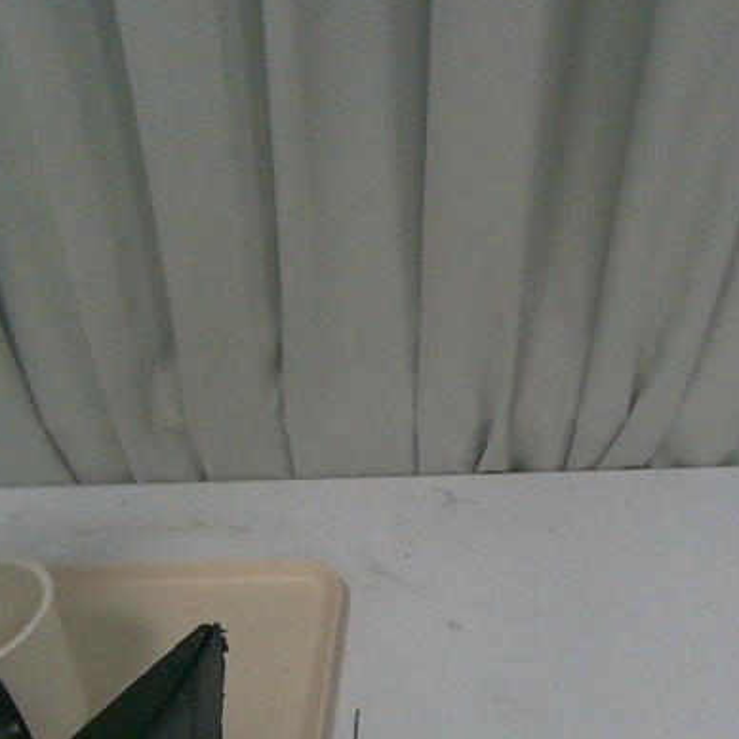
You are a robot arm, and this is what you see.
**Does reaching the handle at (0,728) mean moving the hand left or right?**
Left.

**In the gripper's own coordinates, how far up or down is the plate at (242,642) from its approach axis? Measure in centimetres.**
Down 25.8 cm.

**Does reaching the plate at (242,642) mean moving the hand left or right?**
Left.

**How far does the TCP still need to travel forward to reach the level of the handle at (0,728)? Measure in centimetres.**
Approximately 14.1 cm.

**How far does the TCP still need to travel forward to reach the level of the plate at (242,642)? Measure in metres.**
Approximately 0.267 m.

